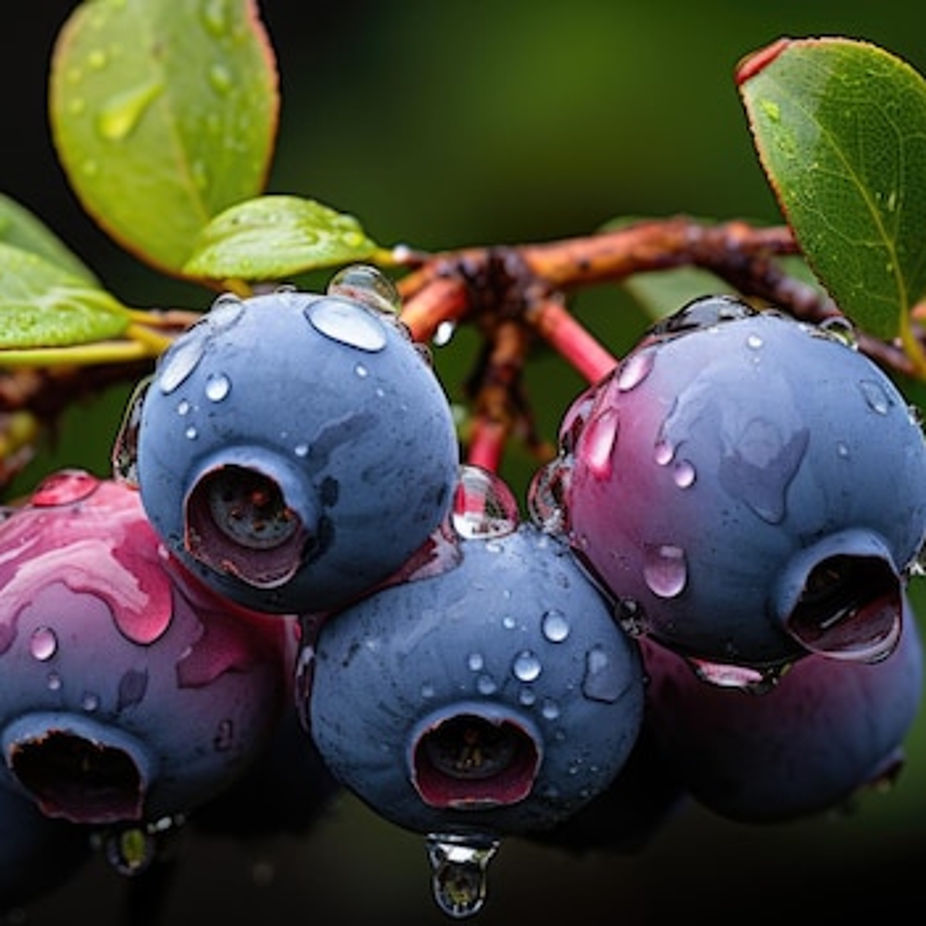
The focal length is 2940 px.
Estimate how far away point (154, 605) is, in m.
0.108
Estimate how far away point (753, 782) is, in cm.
11.7
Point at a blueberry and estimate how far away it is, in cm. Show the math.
Pixel: (747, 486)
Opposite edges: (584, 397), (900, 576)
Size in the image = √((900 − 584)² + (576 − 397)²) = 363 px
Real size ≈ 1.3 cm
Depth = focal length × real size ÷ size in the image = 2940 × 1.3 ÷ 363 = 10.5 cm
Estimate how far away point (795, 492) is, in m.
0.101
